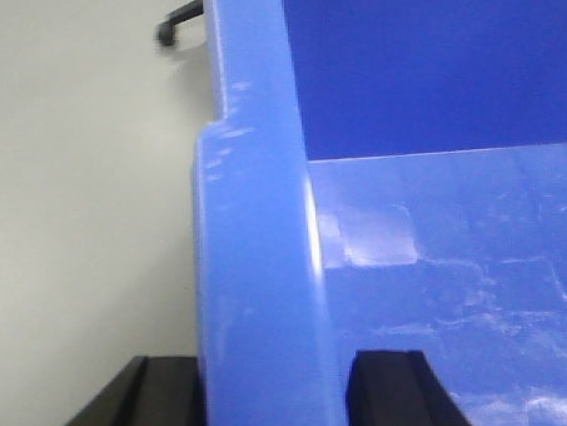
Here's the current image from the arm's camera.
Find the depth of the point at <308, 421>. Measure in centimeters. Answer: 10.8 cm.
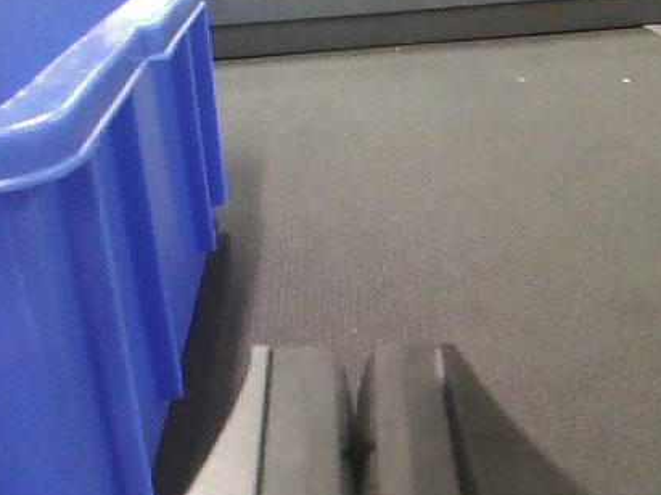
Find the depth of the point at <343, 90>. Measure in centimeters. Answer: 79.4 cm.
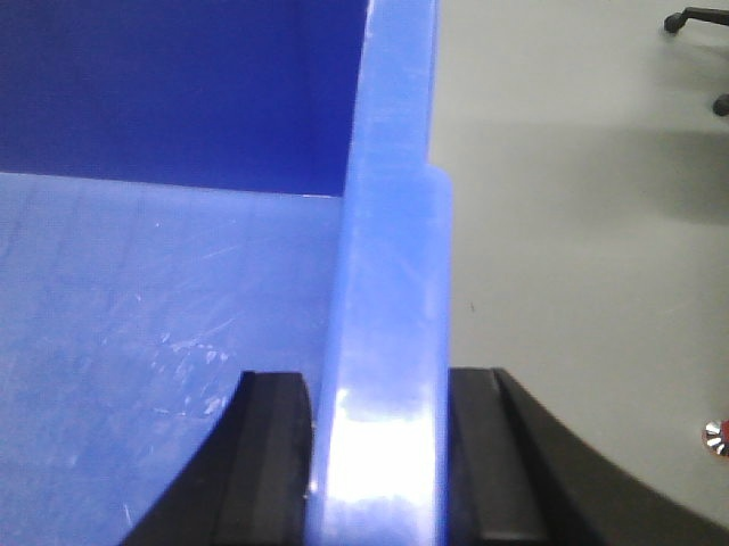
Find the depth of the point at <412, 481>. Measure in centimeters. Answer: 9.2 cm.
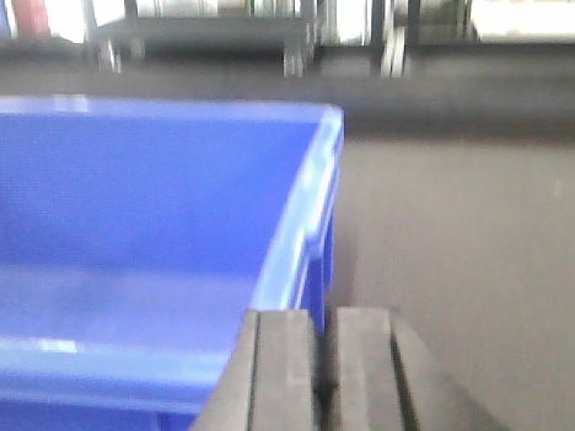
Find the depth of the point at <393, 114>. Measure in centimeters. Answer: 96.0 cm.
